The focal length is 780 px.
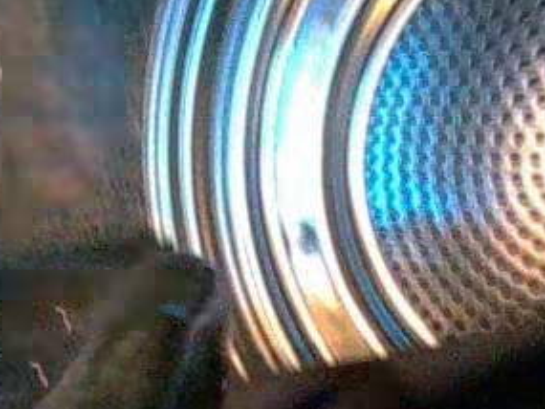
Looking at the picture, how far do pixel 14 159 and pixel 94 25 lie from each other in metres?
0.108

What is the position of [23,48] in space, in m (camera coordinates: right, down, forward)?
(-0.166, -0.104, 0.534)

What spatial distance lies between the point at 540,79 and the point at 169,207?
269mm

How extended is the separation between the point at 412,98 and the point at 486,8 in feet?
0.245

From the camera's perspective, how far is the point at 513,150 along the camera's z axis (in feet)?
1.695

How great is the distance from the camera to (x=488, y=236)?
1.727 ft

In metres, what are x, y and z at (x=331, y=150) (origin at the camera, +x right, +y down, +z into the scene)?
(0.044, -0.040, 0.575)

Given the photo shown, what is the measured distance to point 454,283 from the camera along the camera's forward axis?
0.537 m

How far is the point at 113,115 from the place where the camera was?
0.574 meters

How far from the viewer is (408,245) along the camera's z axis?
55.4 centimetres

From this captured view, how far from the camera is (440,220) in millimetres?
542

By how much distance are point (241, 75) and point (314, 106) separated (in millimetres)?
57

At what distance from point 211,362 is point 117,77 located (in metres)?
0.517

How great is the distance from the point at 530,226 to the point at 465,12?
14.8cm

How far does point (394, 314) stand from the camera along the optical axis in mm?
559

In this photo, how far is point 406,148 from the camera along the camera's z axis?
554 mm

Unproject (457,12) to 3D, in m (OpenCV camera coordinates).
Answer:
(0.124, -0.127, 0.529)

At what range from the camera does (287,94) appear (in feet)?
1.876
